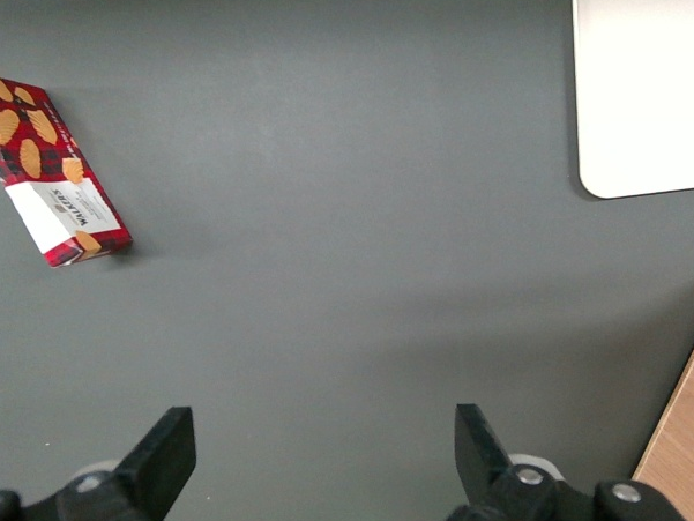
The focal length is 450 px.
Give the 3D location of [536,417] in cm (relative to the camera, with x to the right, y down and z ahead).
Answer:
(25.6, 21.2, 59.5)

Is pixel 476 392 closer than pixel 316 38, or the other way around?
pixel 316 38

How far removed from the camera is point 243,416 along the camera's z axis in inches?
24.23

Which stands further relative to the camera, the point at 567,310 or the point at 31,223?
the point at 567,310

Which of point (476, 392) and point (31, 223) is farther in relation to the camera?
point (476, 392)

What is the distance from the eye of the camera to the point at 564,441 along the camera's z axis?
599mm

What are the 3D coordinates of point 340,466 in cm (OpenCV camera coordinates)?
(-0.9, 28.8, 62.1)

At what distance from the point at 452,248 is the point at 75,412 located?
0.565 meters

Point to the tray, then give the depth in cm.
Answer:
(650,86), 52.1 cm

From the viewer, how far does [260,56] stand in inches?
21.30

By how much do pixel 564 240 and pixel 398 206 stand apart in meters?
0.212

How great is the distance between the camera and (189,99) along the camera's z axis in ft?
1.815

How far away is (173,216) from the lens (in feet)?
1.891

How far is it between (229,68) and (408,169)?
0.816 feet

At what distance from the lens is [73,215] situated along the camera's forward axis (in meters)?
0.511

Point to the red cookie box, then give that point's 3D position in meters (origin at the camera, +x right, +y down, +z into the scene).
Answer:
[51,173], at (-0.340, -0.100, 0.519)

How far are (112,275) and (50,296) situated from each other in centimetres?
9.3

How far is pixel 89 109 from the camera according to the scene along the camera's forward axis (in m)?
0.561

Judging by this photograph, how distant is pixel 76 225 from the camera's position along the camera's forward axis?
1.658ft
